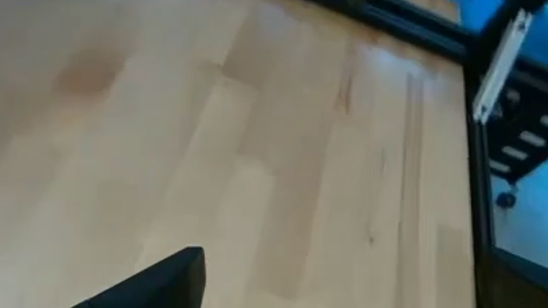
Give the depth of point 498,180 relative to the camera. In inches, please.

31.6 in

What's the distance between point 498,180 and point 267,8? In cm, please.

54.0 cm

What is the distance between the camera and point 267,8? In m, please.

0.600 m

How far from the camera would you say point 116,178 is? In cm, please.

39.9 cm

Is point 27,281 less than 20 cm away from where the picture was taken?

No

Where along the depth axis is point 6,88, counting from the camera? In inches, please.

16.7 in

